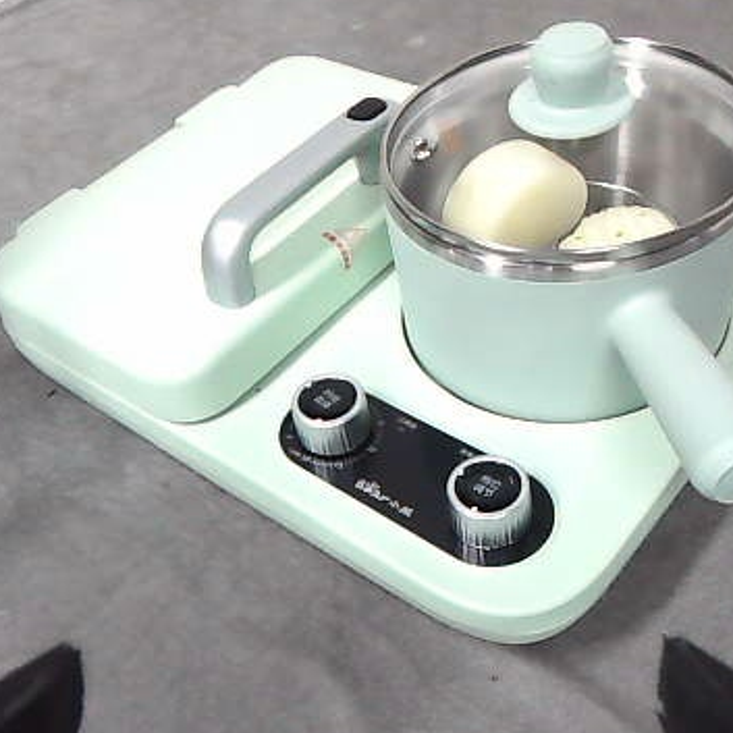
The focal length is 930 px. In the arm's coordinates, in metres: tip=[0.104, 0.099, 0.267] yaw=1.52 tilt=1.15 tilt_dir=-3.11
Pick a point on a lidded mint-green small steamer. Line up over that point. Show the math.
Lidded mint-green small steamer: at (572, 287)
Spot straight below the gripper: below the image
Gap right in the image ≈ 0.056 m
Gap up in the image ≈ 0.221 m
Image right, in the arm's axes = (cos(yaw), sin(yaw)) = (cos(1.52), sin(1.52)) = (0.051, 0.999)
Image up, in the arm's axes = (-sin(yaw), cos(yaw)) = (-0.999, 0.051)
Move = gap right * image right + gap up * image up = 0.056 * (0.051, 0.999) + 0.221 * (-0.999, 0.051) = (-0.218, 0.067) m
New position = tip + move = (0.104, 0.099) + (-0.218, 0.067) = (-0.114, 0.166) m
Length of the move = sqrt((-0.218)^2 + 0.067^2) = 0.228 m
Lined up before the move (within 0.02 m)? 0.228 >= 0.02, so no
